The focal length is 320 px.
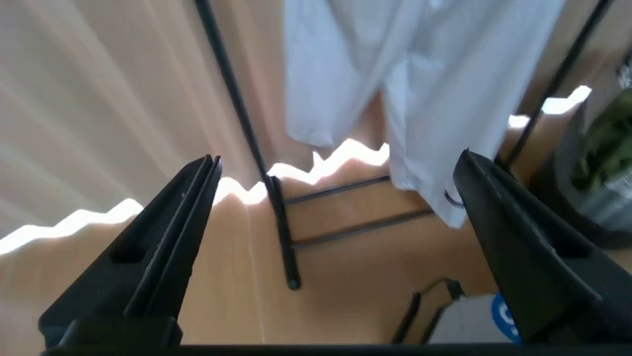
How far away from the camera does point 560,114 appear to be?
110.2cm

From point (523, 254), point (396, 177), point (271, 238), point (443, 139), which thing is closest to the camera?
point (523, 254)

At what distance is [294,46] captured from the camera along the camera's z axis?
708 mm

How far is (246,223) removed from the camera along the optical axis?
1.065m

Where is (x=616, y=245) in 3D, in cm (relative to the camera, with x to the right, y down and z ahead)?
(79.6, 18.1, 82.7)

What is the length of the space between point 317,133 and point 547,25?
0.563 meters

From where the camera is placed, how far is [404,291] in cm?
89.0

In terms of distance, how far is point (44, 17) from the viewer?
64.3cm

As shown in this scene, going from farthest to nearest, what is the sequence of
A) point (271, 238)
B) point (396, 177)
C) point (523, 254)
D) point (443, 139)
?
point (271, 238) > point (396, 177) > point (443, 139) > point (523, 254)

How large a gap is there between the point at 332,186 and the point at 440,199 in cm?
45.5

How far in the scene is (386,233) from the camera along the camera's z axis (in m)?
0.988

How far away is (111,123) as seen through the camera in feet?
2.865

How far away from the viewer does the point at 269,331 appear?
0.874 metres

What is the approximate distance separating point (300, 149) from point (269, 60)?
33.9cm

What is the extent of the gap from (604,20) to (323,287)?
3.320 feet

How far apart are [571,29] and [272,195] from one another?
0.886m

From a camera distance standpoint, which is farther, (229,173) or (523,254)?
(229,173)

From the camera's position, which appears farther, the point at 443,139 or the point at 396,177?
the point at 396,177

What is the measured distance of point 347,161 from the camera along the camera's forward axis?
1.144 metres

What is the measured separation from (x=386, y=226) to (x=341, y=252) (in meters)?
0.163

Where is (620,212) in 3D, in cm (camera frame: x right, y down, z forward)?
(69.3, 8.1, 71.1)

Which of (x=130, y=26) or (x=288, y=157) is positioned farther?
(x=288, y=157)

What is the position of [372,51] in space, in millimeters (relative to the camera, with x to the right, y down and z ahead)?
(115, -226, 590)
